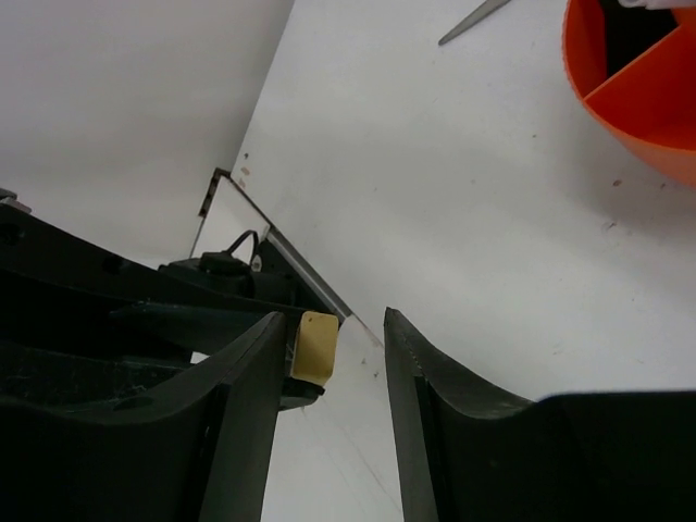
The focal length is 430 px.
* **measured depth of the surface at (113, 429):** 0.04 m
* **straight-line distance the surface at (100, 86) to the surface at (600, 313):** 0.64 m
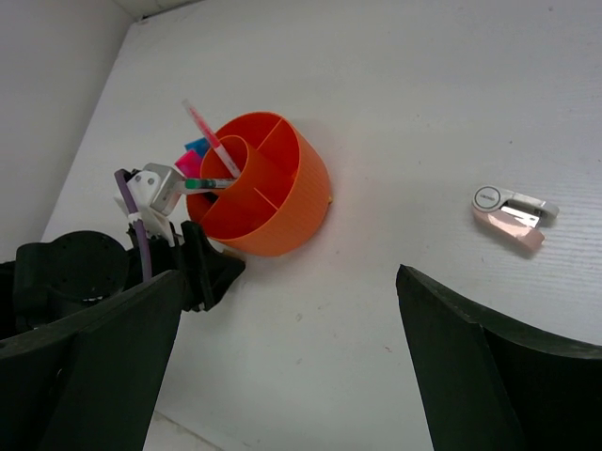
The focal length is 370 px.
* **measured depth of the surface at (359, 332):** 0.37 m
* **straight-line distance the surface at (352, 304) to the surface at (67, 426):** 0.32 m
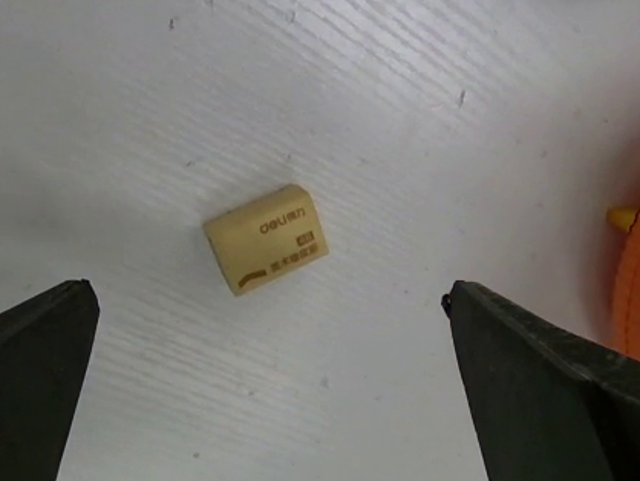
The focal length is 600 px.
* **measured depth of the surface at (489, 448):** 0.13 m
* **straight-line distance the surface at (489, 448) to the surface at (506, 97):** 0.13 m
